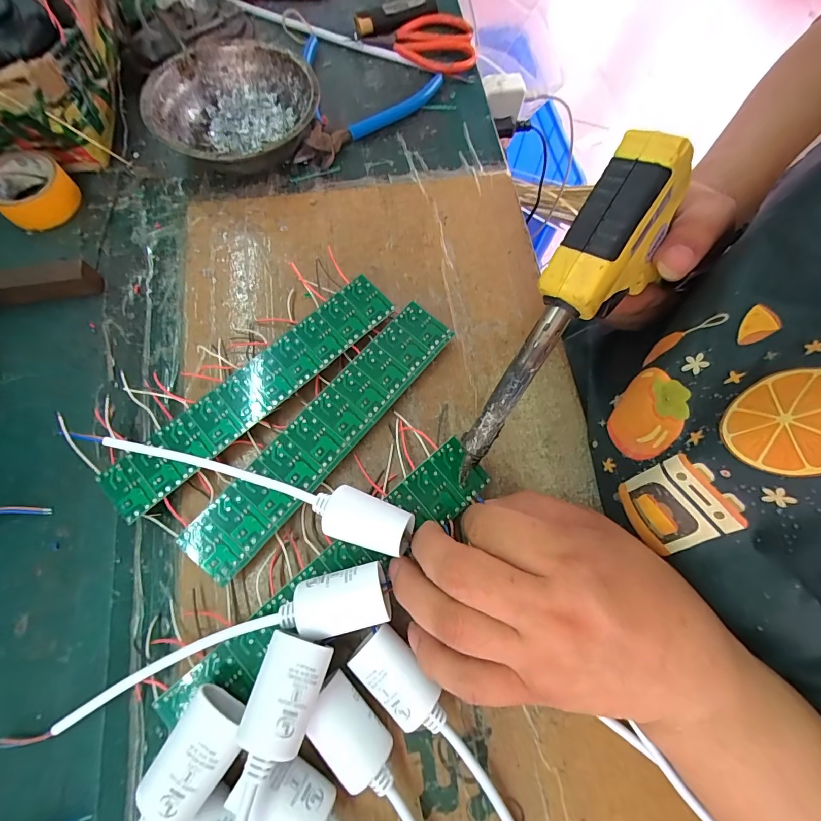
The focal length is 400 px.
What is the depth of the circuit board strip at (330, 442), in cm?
24.9
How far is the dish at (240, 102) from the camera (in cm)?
31.2
